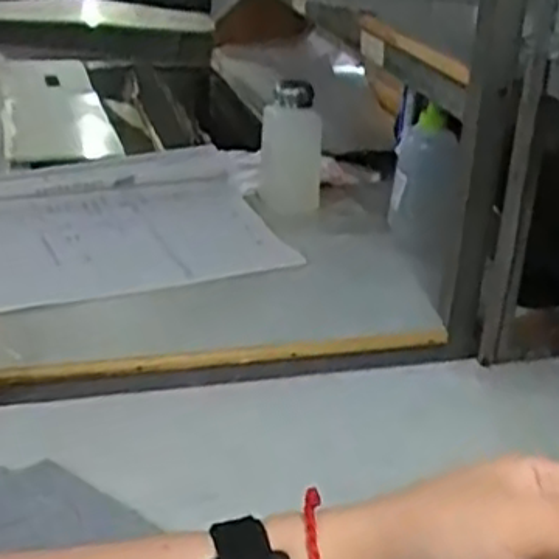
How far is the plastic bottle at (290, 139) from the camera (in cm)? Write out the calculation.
Endpoints: (293, 79), (288, 215)
True span ≈ 13.7 cm
Span in the image = √((293 - 288)² + (215 - 79)²) = 136 px
Focal length ≈ 890 px
Distance = focal length · true span / span in the image = 890 · 13.7 / 136 = 89.7 cm
